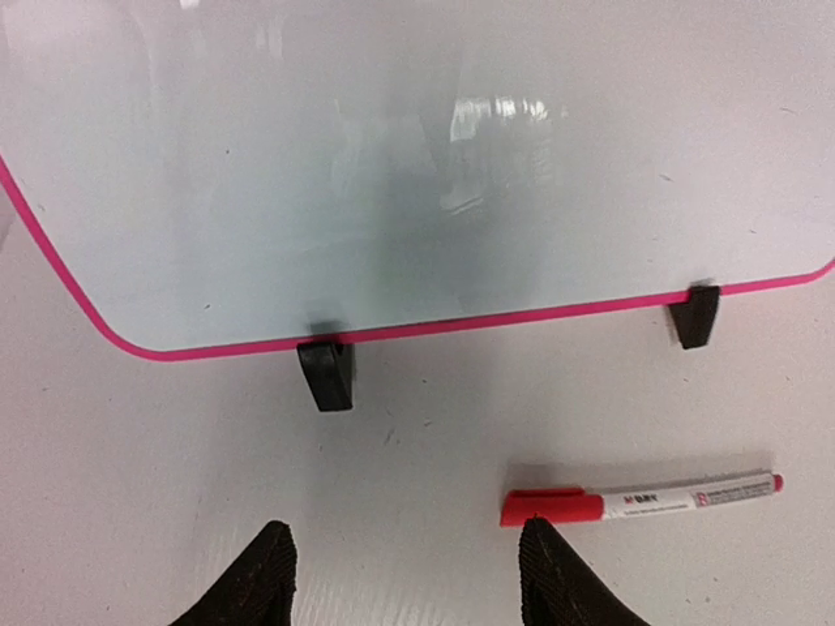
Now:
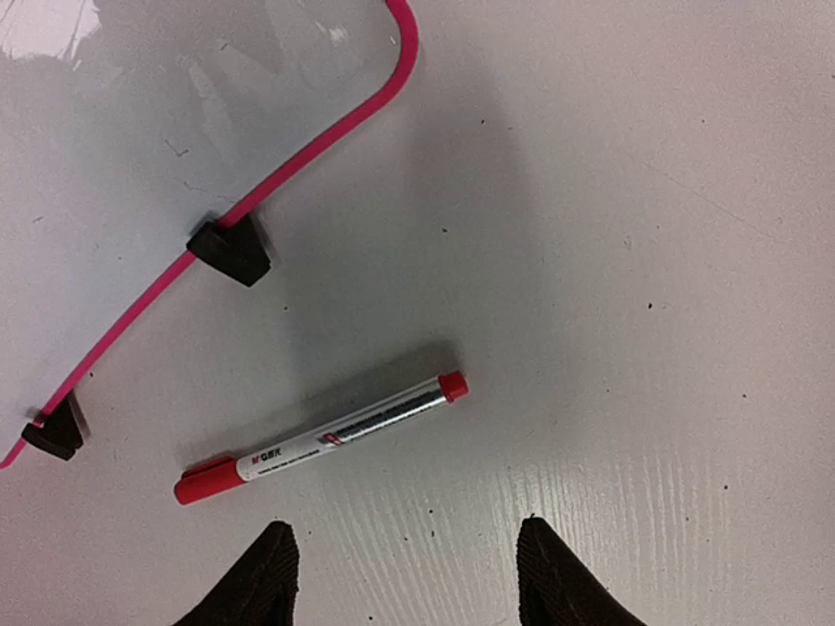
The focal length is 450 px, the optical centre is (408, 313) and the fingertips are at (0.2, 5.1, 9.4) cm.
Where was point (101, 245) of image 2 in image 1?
[657, 240]
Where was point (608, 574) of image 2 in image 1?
out of view
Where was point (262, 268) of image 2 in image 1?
[701, 341]
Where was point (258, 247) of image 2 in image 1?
[710, 324]
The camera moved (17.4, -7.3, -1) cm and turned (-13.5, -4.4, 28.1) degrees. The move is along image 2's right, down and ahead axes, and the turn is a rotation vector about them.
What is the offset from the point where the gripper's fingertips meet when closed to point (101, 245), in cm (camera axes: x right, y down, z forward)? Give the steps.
Same point in image 1: (657, 240)
Lens distortion: too large to triangulate
Depth ≈ 13.4 cm
Right of the camera ≈ -11.0 cm
Down from the camera ≈ -2.4 cm
From the fingertips = (right, down, depth) - fingertips = (-11.0, -2.4, 13.4) - (0.2, 5.1, 9.4) = (-11.2, -7.5, 4.0) cm
Is that point where the fingertips would close? no
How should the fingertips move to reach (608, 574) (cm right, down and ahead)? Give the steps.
Same point in image 1: out of view, so can't triangulate
Depth ≈ 14.8 cm
Right of the camera ≈ 8.1 cm
Down from the camera ≈ 10.5 cm
From the fingertips = (right, down, depth) - fingertips = (8.1, 10.5, 14.8) - (0.2, 5.1, 9.4) = (7.9, 5.4, 5.4) cm
Is that point where the fingertips would close? no
